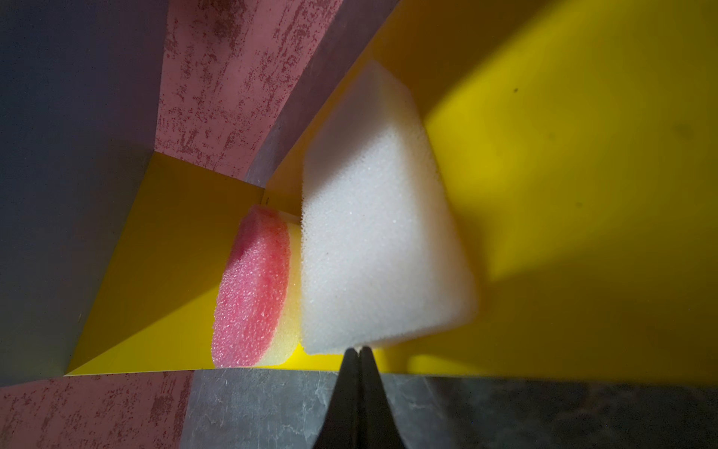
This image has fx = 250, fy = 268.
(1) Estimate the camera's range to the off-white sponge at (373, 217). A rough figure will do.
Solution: 10 cm
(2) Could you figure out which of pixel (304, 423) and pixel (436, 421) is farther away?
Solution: Pixel (304, 423)
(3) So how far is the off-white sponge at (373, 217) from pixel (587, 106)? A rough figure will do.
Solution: 7 cm
